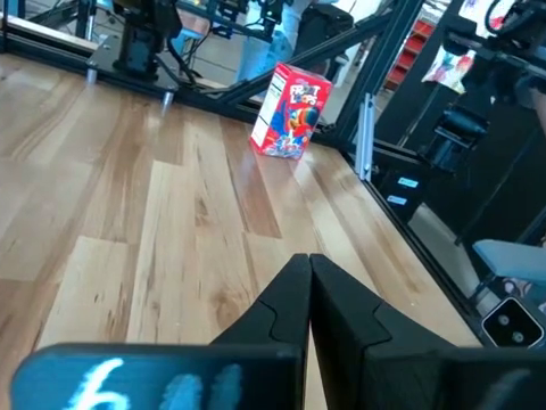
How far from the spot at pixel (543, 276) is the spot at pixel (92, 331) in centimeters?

78.0

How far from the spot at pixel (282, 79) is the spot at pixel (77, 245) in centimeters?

33.0

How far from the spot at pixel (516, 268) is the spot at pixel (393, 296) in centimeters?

46.0

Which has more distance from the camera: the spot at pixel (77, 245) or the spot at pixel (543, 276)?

spot at pixel (543, 276)

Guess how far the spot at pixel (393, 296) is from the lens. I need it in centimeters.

35.3

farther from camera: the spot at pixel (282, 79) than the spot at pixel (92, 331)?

Yep

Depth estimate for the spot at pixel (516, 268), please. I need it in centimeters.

66.7

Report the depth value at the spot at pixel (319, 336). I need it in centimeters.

8.7

